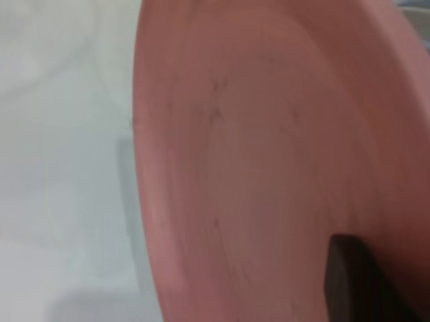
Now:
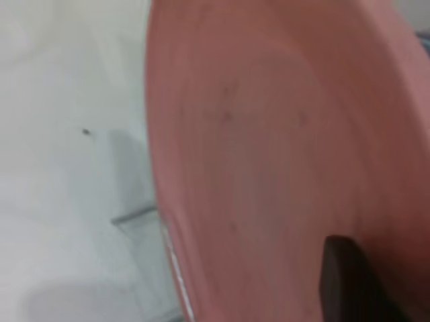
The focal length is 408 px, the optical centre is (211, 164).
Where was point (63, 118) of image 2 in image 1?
[108, 112]
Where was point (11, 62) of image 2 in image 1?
[55, 64]
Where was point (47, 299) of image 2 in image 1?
[112, 281]
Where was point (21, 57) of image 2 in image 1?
[63, 58]
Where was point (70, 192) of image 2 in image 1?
[122, 180]
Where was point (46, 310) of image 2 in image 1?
[112, 292]
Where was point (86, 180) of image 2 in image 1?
[135, 168]
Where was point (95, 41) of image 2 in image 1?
[129, 38]
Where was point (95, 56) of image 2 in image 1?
[130, 51]
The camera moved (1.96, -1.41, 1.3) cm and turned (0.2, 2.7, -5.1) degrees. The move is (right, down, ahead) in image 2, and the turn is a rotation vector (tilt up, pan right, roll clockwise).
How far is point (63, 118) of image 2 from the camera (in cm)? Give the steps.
Same point in image 1: (108, 112)
Lens distortion: small
With the camera's turn undone = (108, 112) rotated by (-0.2, -2.7, 5.1) degrees = (92, 103)
Shift in x = 92 - 63 = 29 px
Pixels from centre = 92 - 211 = -119 px
Depth = (focal length * move right - pixels from centre * move ahead) / shift = (408 * 1.96 - (-119) * 1.3) / 29 = (799.68 - (-154.7)) / 29 = 954.38 / 29 = 32.9 cm
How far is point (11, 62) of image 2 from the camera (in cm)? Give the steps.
Same point in image 1: (55, 64)
Lens distortion: small
With the camera's turn undone = (55, 64) rotated by (-0.2, -2.7, 5.1) degrees = (42, 49)
Shift in x = 42 - 11 = 31 px
Pixels from centre = 42 - 211 = -169 px
Depth = (focal length * move right - pixels from centre * move ahead) / shift = (408 * 1.96 - (-169) * 1.3) / 31 = (799.68 - (-219.7)) / 31 = 1019.38 / 31 = 32.9 cm
